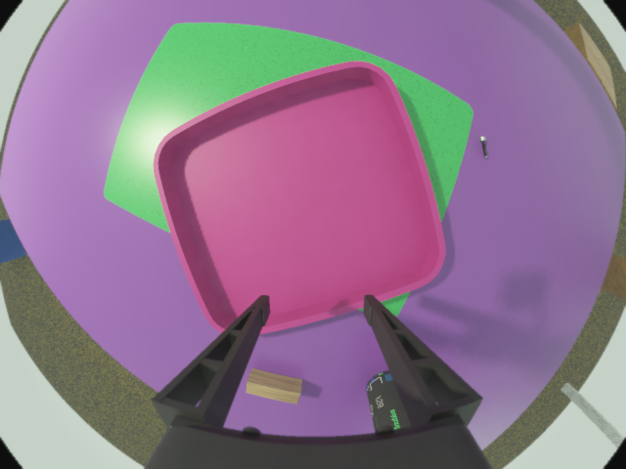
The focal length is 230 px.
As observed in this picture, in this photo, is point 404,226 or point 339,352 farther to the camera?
point 339,352

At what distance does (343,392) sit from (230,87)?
0.388 meters

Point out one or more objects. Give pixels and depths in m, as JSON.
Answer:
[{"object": "bolt", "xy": [483, 146], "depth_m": 0.195}, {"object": "block", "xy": [274, 386], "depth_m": 0.228}, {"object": "tray", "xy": [301, 198], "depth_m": 0.214}]

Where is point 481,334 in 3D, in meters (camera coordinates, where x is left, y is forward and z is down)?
(-0.229, 0.236, 0.136)

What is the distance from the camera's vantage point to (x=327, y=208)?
0.703ft

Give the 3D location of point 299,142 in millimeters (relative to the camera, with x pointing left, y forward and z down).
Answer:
(12, 205, -87)

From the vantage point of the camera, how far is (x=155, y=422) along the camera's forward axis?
3.780 ft

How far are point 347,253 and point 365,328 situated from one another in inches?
3.57

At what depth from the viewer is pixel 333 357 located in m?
0.244

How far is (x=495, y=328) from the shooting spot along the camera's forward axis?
0.234 meters

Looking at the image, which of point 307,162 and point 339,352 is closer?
point 307,162

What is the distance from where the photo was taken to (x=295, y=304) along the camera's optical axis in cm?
23.0

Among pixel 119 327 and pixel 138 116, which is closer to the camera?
pixel 138 116

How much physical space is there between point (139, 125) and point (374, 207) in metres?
0.293

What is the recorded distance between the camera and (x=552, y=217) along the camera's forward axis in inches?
8.15

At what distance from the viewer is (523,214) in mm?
209

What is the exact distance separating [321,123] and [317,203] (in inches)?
3.04

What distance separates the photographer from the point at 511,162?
0.201 metres
